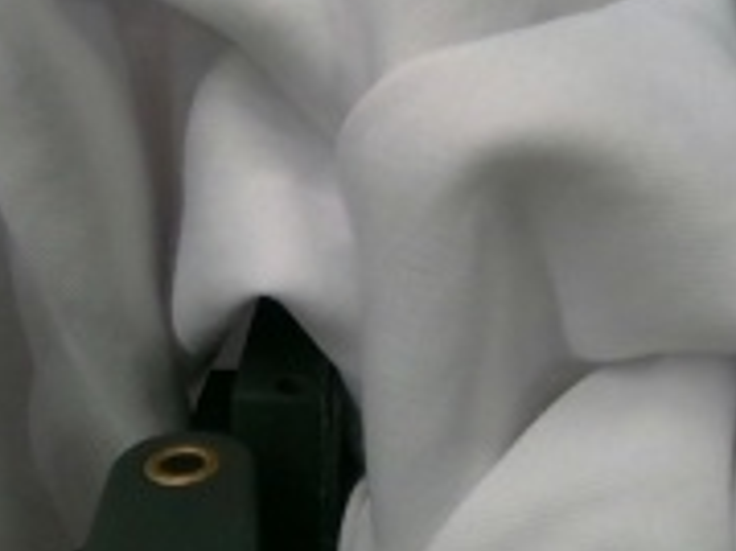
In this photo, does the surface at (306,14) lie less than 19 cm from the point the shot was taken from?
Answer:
Yep
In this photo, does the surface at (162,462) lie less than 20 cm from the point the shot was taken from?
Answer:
Yep
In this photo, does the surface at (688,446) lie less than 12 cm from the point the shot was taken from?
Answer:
Yep
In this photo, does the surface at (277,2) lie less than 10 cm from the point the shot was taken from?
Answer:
Yep
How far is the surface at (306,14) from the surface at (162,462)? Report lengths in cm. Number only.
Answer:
4.2
